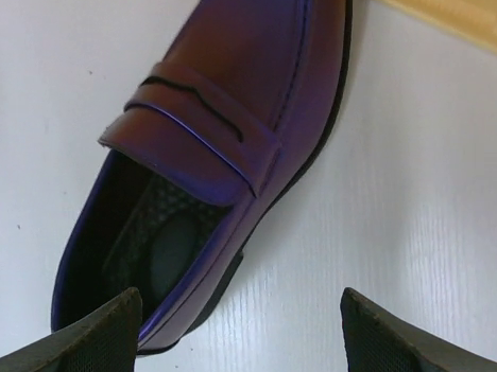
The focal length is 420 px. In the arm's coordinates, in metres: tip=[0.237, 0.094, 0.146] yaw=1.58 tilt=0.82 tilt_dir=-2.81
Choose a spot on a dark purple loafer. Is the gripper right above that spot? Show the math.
Dark purple loafer: pixel (228, 120)
Where the gripper would land: (306, 249)
Offset right in the image ~ -0.026 m
Offset up in the image ~ 0.073 m
Image right, in the arm's axes = (cos(yaw), sin(yaw)) = (cos(1.58), sin(1.58)) = (-0.009, 1.000)
Image up, in the arm's axes = (-sin(yaw), cos(yaw)) = (-1.000, -0.009)
Move = offset right * image right + offset up * image up = -0.026 * (-0.009, 1.000) + 0.073 * (-1.000, -0.009) = (-0.073, -0.027) m
New position = tip + move = (0.237, 0.094) + (-0.073, -0.027) = (0.164, 0.067) m
Distance to move = sqrt((-0.073)**2 + (-0.027)**2) = 0.078 m
Lined up (within 0.02 m)? 0.078 >= 0.02, so no
